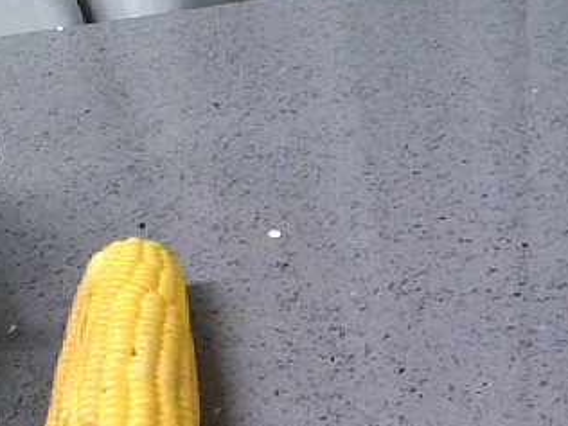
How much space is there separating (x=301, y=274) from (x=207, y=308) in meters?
0.04

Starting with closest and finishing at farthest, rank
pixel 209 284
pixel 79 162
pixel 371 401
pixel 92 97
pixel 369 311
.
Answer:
pixel 371 401 < pixel 369 311 < pixel 209 284 < pixel 79 162 < pixel 92 97

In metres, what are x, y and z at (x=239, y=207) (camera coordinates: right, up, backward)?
(-0.021, 0.002, -0.430)

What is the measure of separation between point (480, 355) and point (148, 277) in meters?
0.13

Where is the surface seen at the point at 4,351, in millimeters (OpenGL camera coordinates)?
(-117, -59, -377)

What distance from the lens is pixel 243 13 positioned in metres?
0.60

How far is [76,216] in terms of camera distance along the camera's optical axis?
44.6 centimetres

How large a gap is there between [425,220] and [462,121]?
8.3cm

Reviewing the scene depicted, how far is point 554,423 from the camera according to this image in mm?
299

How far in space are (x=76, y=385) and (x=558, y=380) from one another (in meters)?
0.17

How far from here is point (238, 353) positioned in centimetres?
35.3

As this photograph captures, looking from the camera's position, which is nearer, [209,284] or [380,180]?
[209,284]

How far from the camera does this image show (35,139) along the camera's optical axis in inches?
20.17

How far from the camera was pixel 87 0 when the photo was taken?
62.8 centimetres

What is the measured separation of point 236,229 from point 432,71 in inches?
6.41

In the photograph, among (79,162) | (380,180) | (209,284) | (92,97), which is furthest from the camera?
(92,97)

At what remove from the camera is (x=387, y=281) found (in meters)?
0.37

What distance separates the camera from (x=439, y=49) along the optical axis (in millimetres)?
520

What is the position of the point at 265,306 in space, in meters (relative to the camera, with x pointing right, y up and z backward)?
(-0.008, -0.040, -0.372)

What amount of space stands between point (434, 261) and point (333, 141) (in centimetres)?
11.2

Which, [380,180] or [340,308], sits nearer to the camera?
[340,308]

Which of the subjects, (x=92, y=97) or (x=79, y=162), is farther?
(x=92, y=97)

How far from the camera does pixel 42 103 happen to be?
54.3cm
